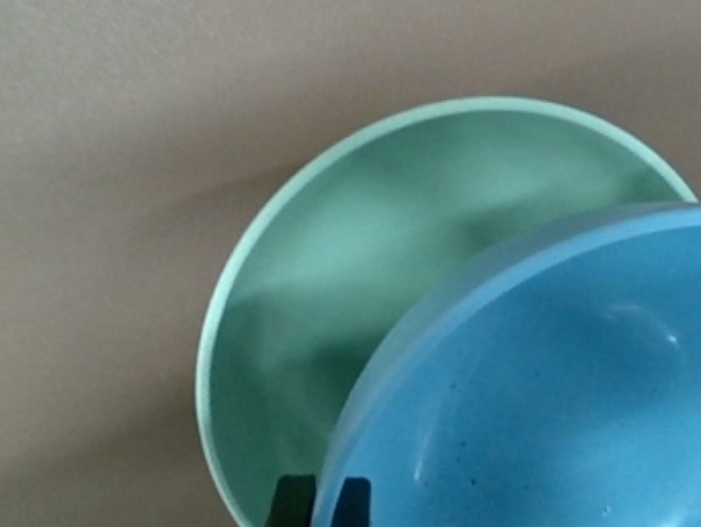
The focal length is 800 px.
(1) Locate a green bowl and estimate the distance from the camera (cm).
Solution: (345, 279), 21.6 centimeters
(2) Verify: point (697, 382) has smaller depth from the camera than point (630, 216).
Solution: No
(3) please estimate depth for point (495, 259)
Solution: 13.9 centimeters
